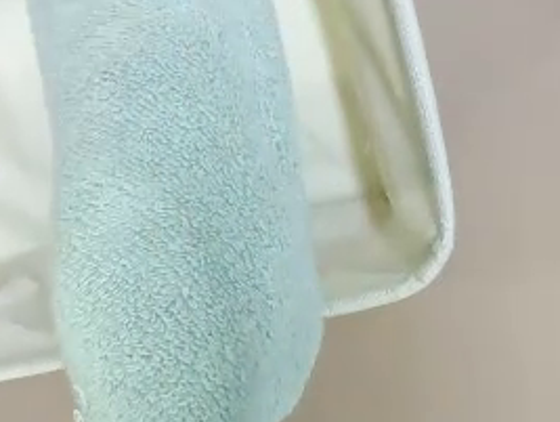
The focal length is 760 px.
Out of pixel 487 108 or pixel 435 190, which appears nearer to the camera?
pixel 435 190

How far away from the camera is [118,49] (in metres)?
0.160

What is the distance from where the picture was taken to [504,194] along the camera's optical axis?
434 mm

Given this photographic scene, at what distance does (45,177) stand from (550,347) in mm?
325

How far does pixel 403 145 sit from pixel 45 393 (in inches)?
11.14

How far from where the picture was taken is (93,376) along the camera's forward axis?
0.126 meters

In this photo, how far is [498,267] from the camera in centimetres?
44.6

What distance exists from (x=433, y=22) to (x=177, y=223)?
306 mm

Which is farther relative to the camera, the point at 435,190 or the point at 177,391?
the point at 435,190

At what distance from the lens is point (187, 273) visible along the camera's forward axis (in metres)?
0.137

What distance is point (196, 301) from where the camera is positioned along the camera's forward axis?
0.443 ft

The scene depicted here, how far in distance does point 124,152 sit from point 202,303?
0.114 feet

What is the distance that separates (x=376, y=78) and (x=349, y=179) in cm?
10.9

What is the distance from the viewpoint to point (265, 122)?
0.172m

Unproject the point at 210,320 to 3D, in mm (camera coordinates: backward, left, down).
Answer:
(-135, 12, 20)

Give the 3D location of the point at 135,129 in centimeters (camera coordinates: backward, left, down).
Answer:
(-15.0, 2.9, -1.7)

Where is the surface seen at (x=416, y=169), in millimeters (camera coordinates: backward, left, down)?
(-304, -55, -17)

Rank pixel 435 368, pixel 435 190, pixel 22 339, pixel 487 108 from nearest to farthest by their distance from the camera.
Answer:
pixel 435 190
pixel 22 339
pixel 487 108
pixel 435 368

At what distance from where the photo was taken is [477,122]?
423 mm

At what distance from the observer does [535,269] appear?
17.60 inches

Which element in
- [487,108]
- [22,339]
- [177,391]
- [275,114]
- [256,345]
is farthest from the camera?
[487,108]

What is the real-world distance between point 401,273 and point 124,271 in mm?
186

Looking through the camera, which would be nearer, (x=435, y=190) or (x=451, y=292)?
(x=435, y=190)
